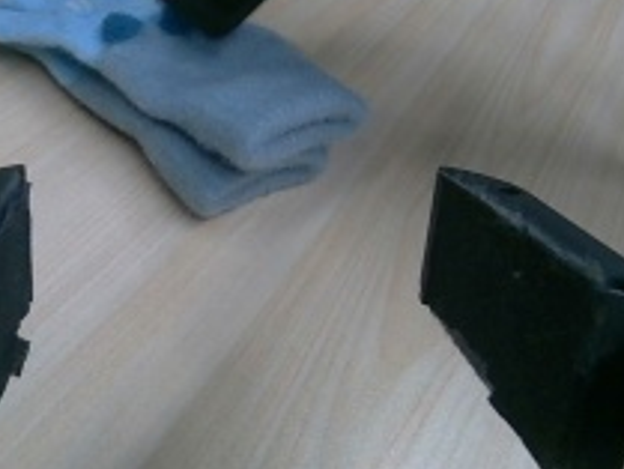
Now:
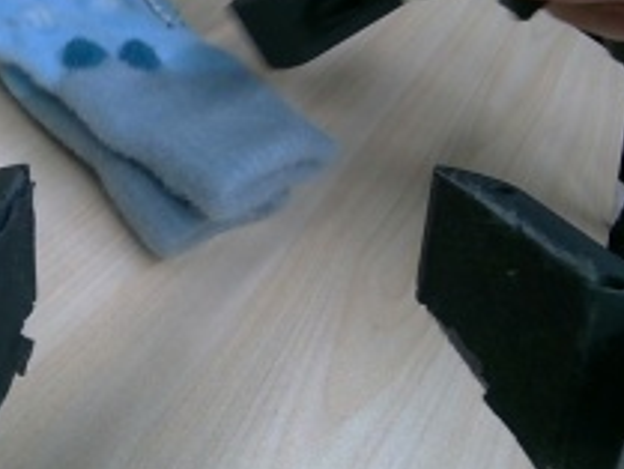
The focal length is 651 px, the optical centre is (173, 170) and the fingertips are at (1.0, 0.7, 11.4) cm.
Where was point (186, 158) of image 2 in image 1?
[214, 113]
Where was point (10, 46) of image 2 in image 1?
[54, 31]
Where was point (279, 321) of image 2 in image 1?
[330, 277]
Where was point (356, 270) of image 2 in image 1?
[405, 229]
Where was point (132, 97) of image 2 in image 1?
[165, 65]
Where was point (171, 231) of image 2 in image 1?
[210, 188]
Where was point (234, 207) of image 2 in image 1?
[262, 155]
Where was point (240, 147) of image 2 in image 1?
[266, 102]
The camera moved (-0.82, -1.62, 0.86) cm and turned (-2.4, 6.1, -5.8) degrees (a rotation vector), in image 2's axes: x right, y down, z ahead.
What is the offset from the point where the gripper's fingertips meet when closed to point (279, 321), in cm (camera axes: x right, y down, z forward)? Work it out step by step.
Same point in image 1: (330, 277)
Lens distortion: small
Corrected for the turn = (330, 277) rotated by (2.4, -6.1, 5.8) degrees = (248, 259)
Shift in y = 259 - 321 = -62 px
Pixels from centre = 259 - 170 = 89 px
Depth = (focal length * move down - pixels from centre * move ahead) / shift = (651 * (-1.62) - 89 * 0.86) / (-62) = (-1054.62 - 76.54) / (-62) = -1131.16 / (-62) = 18.2 cm
Right of the camera = (x - centre x) * depth / focal length = (279 - 173) * 18.2 / 651 = 3.0 cm
Down from the camera = (y - centre y) * depth / focal length = (321 - 170) * 18.2 / 651 = 4.2 cm
From the fingertips = (right, down, depth) - fingertips = (3.0, 4.2, 18.2) - (1.0, 0.7, 11.4) = (2.0, 3.5, 6.8) cm
Is that point where the fingertips would close? no
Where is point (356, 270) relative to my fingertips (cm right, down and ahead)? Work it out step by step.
Same point in image 1: (405, 229)
Lens distortion: small
Corrected for the turn = (405, 229) rotated by (2.4, -6.1, 5.8) degrees = (323, 219)
Shift in y = 219 - 270 = -51 px
Pixels from centre = 219 - 170 = 49 px
Depth = (focal length * move down - pixels from centre * move ahead) / shift = (651 * (-1.62) - 49 * 0.86) / (-51) = (-1054.62 - 42.14) / (-51) = -1096.76 / (-51) = 21.5 cm
Right of the camera = (x - centre x) * depth / focal length = (356 - 173) * 21.5 / 651 = 6.0 cm
Down from the camera = (y - centre y) * depth / focal length = (270 - 170) * 21.5 / 651 = 3.3 cm
From the fingertips = (right, down, depth) - fingertips = (6.0, 3.3, 21.5) - (1.0, 0.7, 11.4) = (5.0, 2.6, 10.1) cm
Is that point where the fingertips would close? no
